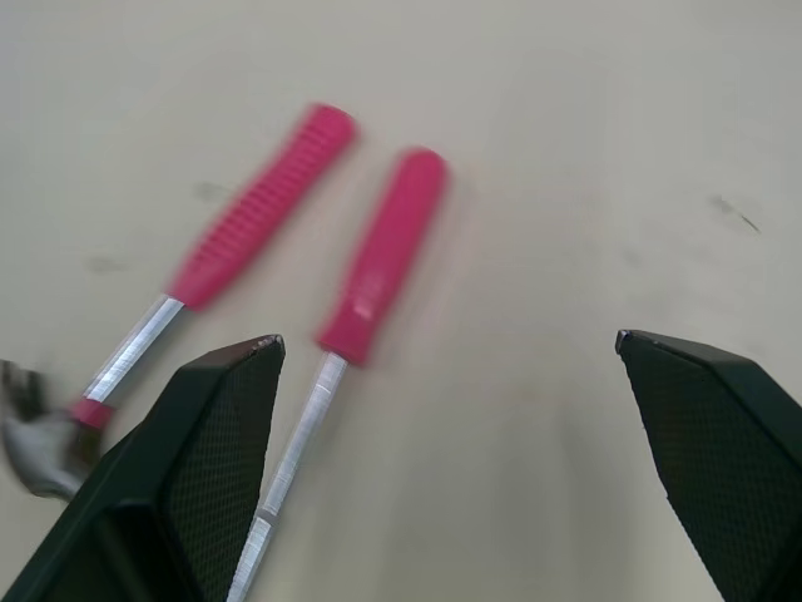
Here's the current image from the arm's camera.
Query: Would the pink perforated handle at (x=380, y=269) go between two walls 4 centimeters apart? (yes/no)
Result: Yes.
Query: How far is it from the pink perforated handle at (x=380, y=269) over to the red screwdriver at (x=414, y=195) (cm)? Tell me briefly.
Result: roughly 3.1 centimeters
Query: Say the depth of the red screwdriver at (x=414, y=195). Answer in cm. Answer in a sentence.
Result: I'd estimate 17.6 centimeters.
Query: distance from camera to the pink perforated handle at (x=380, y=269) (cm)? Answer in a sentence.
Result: I'd estimate 16.6 centimeters.
